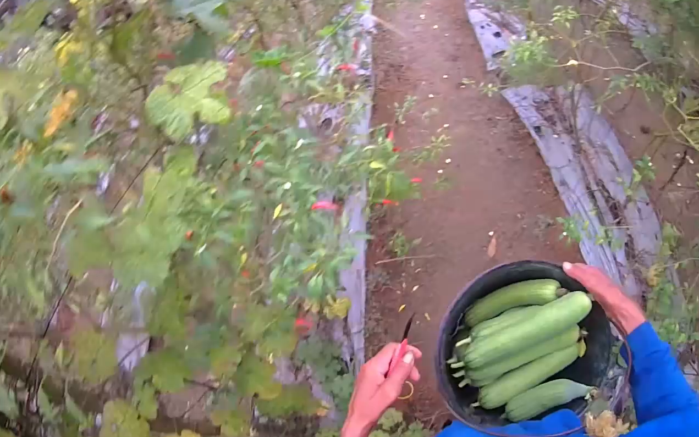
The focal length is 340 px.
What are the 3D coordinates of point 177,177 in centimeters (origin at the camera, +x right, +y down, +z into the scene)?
(-27.7, -6.3, 48.9)

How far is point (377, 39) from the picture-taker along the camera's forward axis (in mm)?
2650

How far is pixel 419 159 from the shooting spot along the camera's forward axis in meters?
1.052

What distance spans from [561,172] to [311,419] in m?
1.634

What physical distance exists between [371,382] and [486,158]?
1686 mm

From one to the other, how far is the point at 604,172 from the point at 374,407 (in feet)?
5.507

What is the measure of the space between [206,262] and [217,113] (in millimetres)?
225

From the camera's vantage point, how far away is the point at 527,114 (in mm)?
1749

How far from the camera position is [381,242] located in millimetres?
1634

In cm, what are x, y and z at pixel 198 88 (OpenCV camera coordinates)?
(-24.4, -20.5, 47.2)

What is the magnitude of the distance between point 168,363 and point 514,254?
146.2cm

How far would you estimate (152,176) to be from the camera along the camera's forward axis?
0.489 m

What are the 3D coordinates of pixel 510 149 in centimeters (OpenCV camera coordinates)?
(90.8, -38.8, 173.3)

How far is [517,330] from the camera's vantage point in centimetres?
46.5

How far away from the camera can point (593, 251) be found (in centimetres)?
121.9

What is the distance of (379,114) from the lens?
214.2cm

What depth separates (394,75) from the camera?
2405 mm

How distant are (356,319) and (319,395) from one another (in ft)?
1.274
